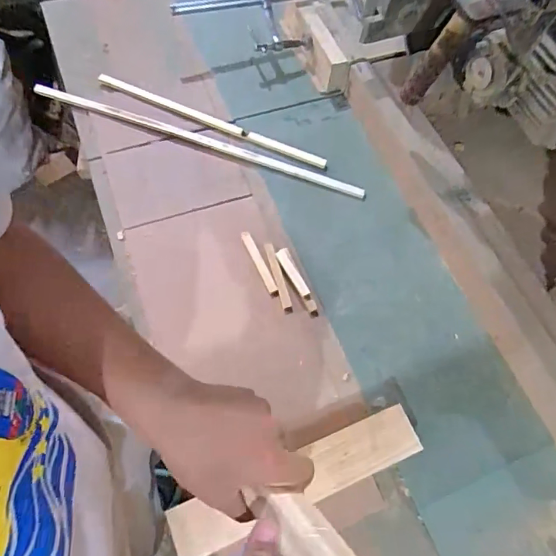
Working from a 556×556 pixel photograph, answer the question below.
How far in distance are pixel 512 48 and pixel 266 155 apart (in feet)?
1.249

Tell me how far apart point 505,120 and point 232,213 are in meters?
0.447

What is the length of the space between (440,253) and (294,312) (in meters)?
0.237

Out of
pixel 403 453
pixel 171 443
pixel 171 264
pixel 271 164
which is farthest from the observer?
pixel 271 164

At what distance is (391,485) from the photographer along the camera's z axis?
1.885ft

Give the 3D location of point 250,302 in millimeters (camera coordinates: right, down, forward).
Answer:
(-40, 36, 662)

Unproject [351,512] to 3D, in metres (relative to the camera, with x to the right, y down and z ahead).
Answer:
(0.090, 0.288, 0.560)

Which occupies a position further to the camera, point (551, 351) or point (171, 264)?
point (171, 264)

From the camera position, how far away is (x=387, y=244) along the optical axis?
70.4 cm

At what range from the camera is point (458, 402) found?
601mm

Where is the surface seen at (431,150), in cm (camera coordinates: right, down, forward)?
(23.3, -19.4, 69.1)

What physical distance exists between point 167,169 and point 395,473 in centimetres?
56.6

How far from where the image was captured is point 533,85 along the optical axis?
0.641 metres

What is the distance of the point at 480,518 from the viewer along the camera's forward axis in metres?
0.559

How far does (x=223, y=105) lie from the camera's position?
0.808 meters

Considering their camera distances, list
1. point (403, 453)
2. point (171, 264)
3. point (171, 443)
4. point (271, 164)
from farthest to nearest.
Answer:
point (271, 164), point (171, 264), point (403, 453), point (171, 443)

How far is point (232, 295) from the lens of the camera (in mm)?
667

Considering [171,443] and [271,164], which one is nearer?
[171,443]

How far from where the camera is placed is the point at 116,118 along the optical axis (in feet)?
2.591

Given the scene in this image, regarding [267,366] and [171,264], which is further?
[171,264]

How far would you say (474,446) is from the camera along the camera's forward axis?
0.583 meters

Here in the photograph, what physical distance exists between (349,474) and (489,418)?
0.666 feet

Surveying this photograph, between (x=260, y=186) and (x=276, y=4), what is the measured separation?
0.365 m
